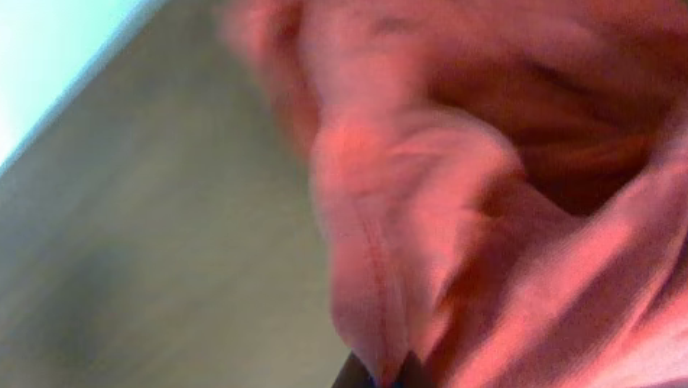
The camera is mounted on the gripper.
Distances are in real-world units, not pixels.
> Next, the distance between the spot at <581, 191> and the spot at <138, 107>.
16.1 in
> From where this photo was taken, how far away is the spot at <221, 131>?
17.4 in
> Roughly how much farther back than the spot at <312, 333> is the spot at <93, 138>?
3.5 in
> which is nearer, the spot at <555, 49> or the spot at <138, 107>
the spot at <555, 49>
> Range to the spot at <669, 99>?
11.7 in
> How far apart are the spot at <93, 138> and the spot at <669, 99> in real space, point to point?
20.1 in
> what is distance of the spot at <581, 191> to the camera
11.9 in
